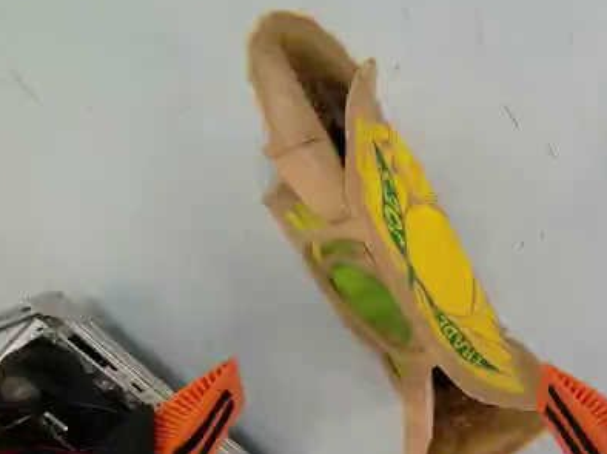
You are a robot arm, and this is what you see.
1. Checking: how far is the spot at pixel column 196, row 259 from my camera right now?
65.4 cm
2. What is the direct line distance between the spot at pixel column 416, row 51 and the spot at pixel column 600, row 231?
41.7 cm
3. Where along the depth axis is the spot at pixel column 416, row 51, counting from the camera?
56.6 cm
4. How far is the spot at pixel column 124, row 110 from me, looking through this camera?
64.3 cm
